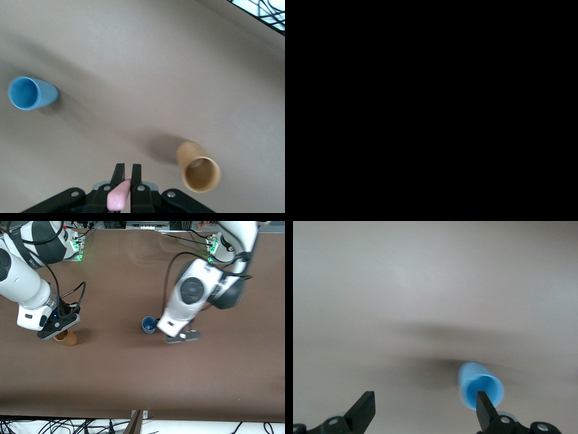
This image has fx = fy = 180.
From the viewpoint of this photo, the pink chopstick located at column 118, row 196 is 10.7 centimeters away.
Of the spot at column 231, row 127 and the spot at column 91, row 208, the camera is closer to the spot at column 91, row 208.
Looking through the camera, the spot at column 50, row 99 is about 49.4 centimeters away.
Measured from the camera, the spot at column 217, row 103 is 49.9 centimeters away.
